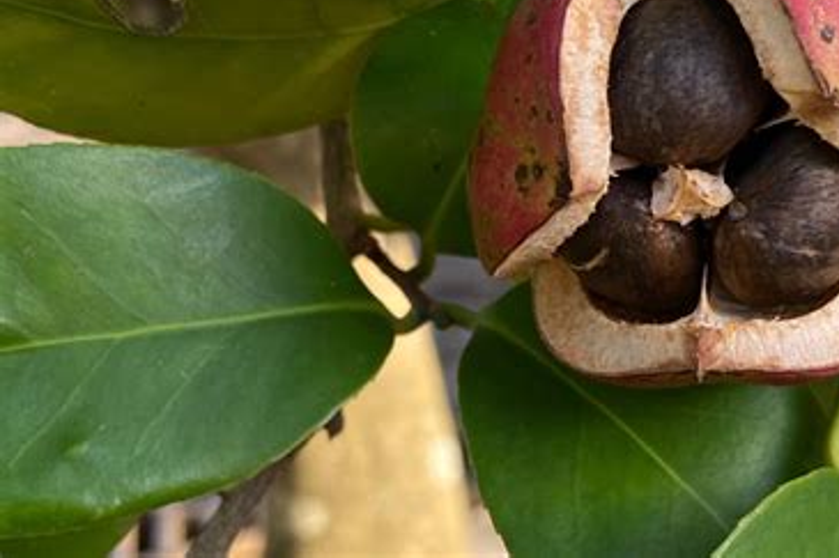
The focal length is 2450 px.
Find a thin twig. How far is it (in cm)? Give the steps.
Pixel: (359, 230)
Opposite edges: (322, 125), (421, 322)
Size in the image = sqrt((421 - 322)^2 + (322 - 125)^2) = 220 px
Physical size: about 2.6 cm
Distance from the camera = focal length * physical size / size in the image = 2450 * 2.6 / 220 = 29.0 cm
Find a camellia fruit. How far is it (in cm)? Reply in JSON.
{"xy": [713, 155], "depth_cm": 22.4}
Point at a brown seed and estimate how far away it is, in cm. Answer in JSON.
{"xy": [794, 221], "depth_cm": 22.1}
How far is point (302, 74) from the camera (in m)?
0.255
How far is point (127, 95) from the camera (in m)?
0.250
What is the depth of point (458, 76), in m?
0.259
